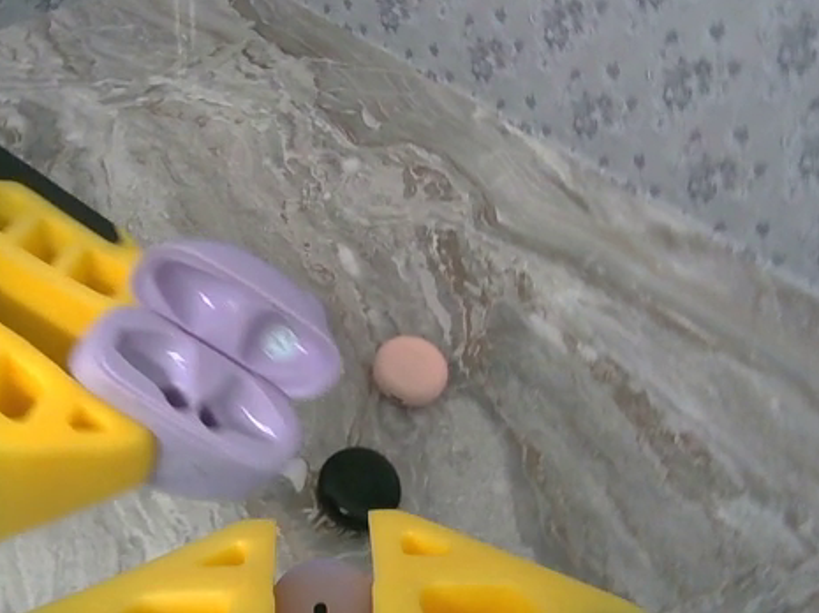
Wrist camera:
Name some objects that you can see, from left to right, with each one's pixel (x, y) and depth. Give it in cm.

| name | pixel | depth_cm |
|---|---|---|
| black round object | [353, 483] | 39.5 |
| pink round object | [411, 370] | 45.0 |

